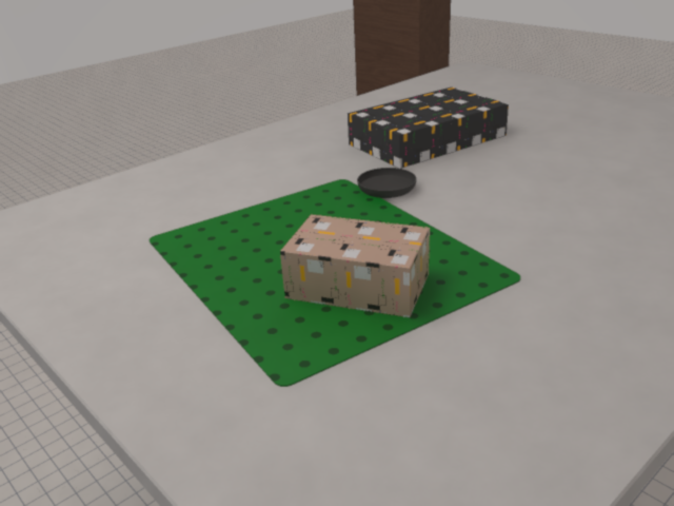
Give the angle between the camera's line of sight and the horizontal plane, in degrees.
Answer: 29
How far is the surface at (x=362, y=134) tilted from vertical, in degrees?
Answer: 0
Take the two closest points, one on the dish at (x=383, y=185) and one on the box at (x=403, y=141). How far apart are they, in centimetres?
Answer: 3
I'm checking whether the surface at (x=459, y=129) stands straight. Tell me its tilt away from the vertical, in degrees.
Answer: 0
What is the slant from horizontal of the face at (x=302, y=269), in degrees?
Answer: 90
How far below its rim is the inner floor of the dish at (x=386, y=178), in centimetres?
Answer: 1
